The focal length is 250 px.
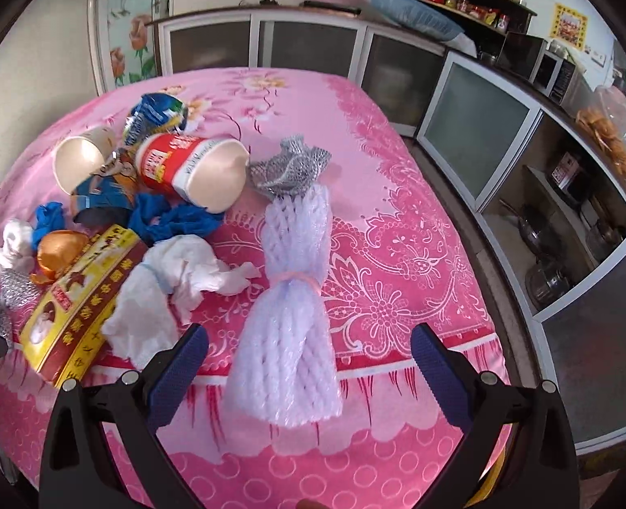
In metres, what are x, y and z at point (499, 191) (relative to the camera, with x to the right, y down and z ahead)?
(0.779, -0.261, 0.806)

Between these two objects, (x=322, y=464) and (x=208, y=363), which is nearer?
(x=322, y=464)

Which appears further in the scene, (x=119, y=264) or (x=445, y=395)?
(x=119, y=264)

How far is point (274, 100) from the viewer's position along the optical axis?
361 millimetres

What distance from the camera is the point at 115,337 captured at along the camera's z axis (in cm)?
11.1

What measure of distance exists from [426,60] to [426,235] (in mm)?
1280

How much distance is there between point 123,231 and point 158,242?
0.125ft

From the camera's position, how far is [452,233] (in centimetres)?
24.0

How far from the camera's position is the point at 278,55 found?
2.771ft

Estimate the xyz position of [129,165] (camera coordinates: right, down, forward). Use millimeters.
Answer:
(-159, -77, 164)

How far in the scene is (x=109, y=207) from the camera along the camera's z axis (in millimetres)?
134

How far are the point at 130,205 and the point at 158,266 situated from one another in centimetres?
6.7

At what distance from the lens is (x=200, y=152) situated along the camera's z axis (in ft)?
0.51

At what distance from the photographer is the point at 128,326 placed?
4.29 inches

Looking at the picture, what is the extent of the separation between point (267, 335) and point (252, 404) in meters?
0.04

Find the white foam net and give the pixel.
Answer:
(294,314)

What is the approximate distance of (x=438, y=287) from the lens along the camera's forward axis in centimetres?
18.8

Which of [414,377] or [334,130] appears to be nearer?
[414,377]
